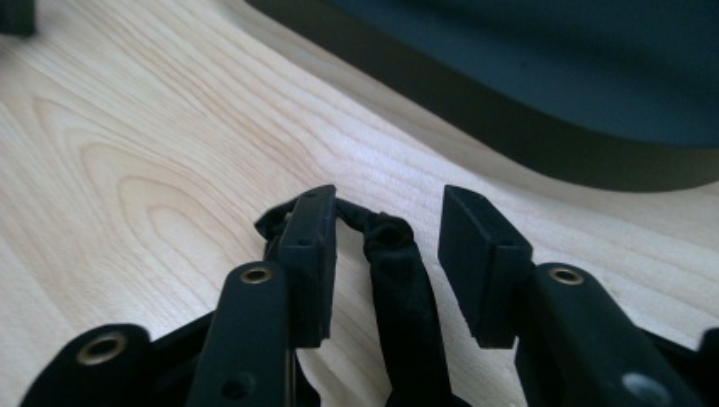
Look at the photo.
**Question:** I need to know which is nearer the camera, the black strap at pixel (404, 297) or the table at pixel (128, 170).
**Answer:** The black strap.

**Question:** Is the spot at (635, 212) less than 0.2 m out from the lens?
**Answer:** Yes.

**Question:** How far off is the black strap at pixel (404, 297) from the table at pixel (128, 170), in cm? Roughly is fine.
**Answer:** 13 cm.

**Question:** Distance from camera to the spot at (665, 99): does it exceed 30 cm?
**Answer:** No.

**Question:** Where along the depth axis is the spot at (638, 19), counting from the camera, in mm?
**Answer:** 163 mm.

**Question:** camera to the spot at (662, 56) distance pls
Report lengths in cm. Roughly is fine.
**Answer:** 15 cm.

